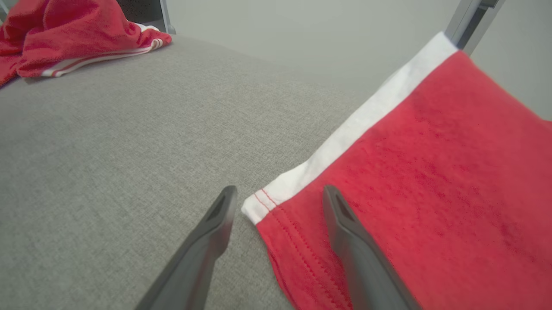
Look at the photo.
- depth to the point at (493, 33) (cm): 38.0
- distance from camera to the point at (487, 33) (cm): 38.5
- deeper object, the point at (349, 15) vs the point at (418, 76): point at (349, 15)
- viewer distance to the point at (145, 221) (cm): 12.3
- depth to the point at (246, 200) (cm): 12.5
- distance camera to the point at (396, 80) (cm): 11.1
